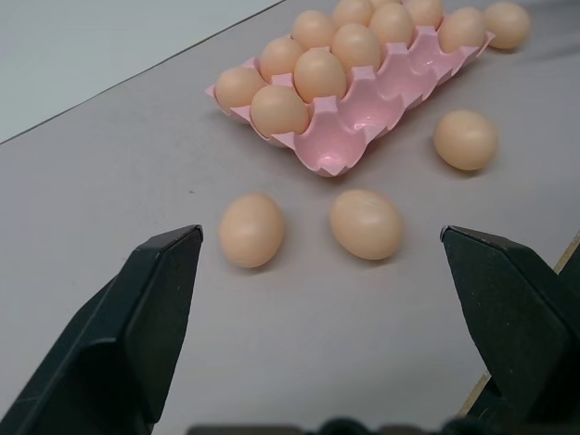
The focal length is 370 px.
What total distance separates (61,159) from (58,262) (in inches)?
3.92

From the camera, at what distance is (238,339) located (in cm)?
19.9

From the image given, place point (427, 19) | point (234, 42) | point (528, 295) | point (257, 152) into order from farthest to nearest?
point (234, 42) > point (427, 19) > point (257, 152) > point (528, 295)

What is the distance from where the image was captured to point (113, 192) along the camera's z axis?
0.876 ft

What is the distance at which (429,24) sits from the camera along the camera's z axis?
325mm

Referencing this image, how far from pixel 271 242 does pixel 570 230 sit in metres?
0.188

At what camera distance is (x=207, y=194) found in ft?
0.853

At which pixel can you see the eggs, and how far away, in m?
[251,229], 0.205 m

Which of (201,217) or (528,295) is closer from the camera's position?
(528,295)

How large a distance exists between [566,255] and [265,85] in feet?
0.771

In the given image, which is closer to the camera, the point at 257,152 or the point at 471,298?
the point at 471,298

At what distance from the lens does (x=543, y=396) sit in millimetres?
65

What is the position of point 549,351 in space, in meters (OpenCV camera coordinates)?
(0.045, 0.023, 0.063)

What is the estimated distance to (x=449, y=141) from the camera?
24.6 centimetres

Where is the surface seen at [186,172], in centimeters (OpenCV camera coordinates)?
(-7.8, -3.4, 27.4)

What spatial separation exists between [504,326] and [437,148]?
0.678ft

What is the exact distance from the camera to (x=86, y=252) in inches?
9.36

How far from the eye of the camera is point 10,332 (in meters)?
0.209
